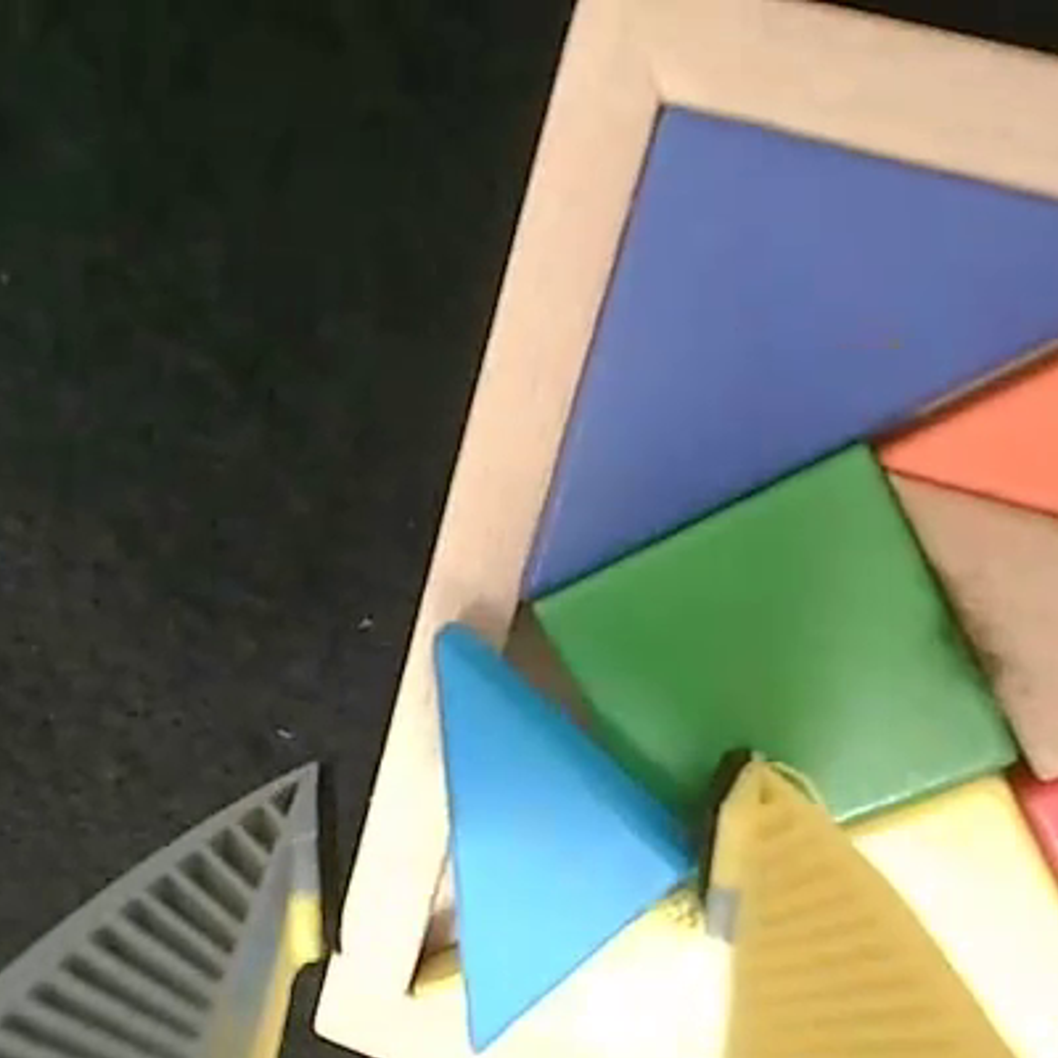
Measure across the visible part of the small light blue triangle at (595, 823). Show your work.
Real size ≈ 2.4 cm
Edges: (449, 838), (676, 816)
Size in the image = √((676 - 449)² + (838 - 816)²) = 228 px
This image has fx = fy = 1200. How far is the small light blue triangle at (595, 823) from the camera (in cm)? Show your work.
Distance = focal length × real size / size in the image = 1200 × 2.4 / 228 = 12.6 cm
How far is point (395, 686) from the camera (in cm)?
14.0
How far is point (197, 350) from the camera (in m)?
0.132
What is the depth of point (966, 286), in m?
0.109
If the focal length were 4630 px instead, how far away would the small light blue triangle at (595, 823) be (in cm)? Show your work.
Distance = focal length × real size / size in the image = 4630 × 2.4 / 228 = 48.7 cm
